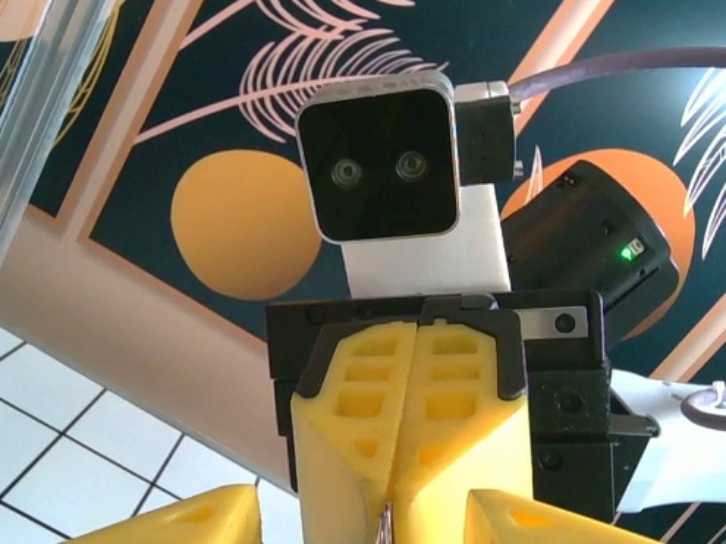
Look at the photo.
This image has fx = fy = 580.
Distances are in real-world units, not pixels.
**Can you measure pixel (x=477, y=41) to pixel (x=44, y=452)?**
22.9 inches.

**how far is pixel (x=389, y=69) from pixel (x=684, y=439) in real life**
18.3 inches.

**please estimate depth for pixel (x=228, y=75)**
24.6 inches.

